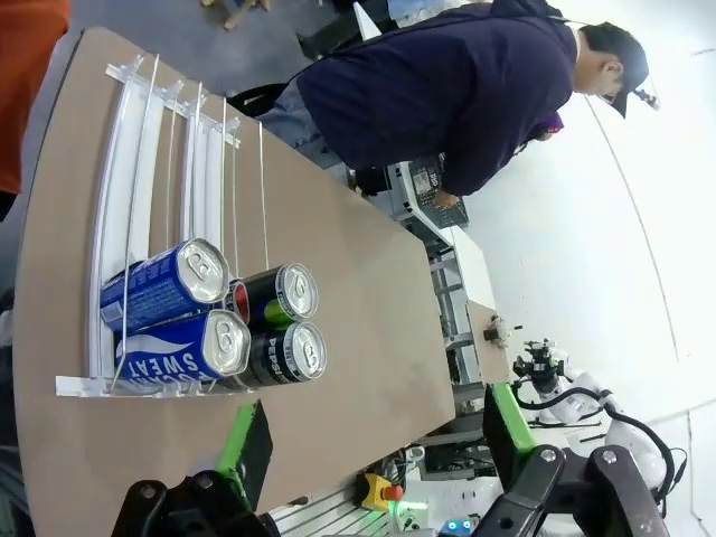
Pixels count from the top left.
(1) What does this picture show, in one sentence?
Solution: It shows a sideways gripper-camera view of drink cans in a rack on a brown table, with a person in a cap standing in the background.
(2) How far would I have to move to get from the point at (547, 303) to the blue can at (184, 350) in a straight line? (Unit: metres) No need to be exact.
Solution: Approximately 4.1 meters
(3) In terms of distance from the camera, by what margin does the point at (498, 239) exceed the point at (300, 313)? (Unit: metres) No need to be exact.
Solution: Approximately 3.9 meters
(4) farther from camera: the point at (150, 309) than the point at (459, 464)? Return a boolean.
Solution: False
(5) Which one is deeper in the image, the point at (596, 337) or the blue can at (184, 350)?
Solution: The point at (596, 337)
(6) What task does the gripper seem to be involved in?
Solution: Handling drink cans in a rack
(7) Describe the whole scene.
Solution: A clear and white rack holding several drink cans, some blue and some black, sits on a brown tabletop, with the green-tipped fingers of a gripper at the edge of the view. A person in a dark top and a cap stands beyond the table with a hand near a dark keyboard. The view is turned sideways, and a white robot arm and a yellow box with a red button are also visible.
